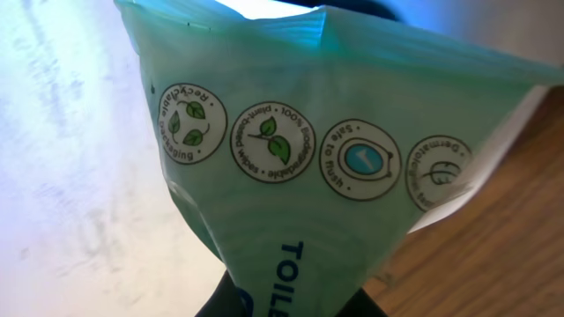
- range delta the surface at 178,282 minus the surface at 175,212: 0.07 m.
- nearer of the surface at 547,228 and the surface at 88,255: The surface at 547,228.
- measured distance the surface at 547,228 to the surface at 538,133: 0.04 m.
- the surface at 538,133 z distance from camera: 0.11 m.
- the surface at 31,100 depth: 0.14 m.
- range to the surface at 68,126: 0.15 m.
